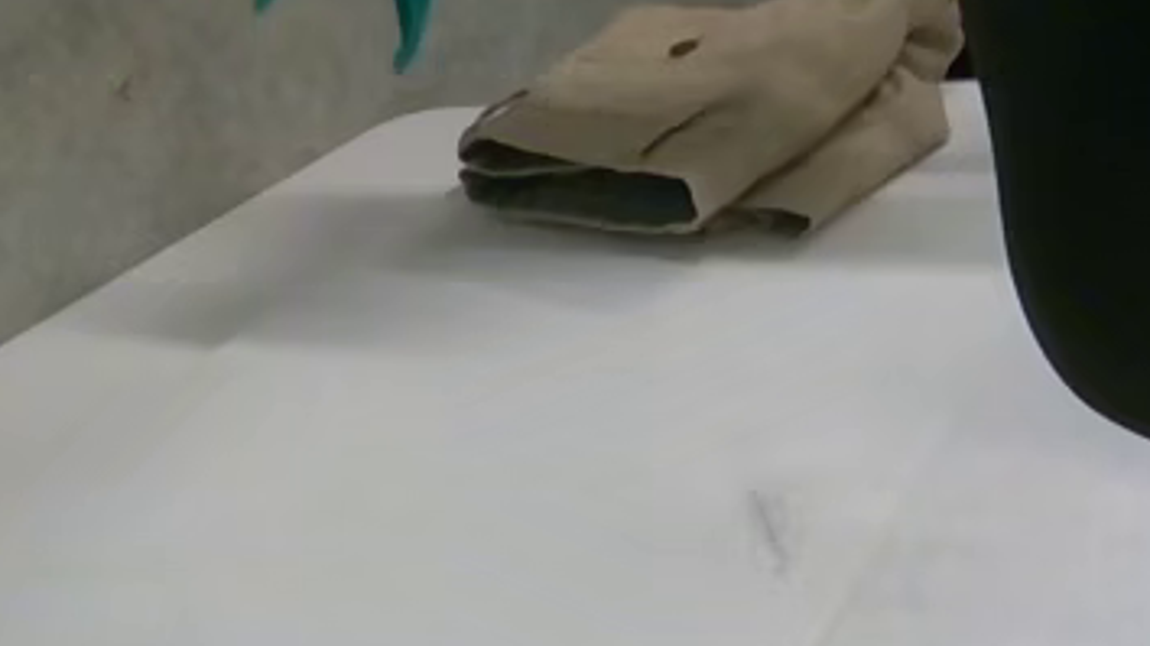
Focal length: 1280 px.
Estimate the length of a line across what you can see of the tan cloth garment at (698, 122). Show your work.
Actual size ≈ 25.4 cm
Edges: (462, 162), (936, 82)
Size in pixels = √((936 - 462)² + (162 - 82)²) = 481 px
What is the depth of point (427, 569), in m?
0.430
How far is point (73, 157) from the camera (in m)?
0.793
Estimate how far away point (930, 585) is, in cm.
36.1
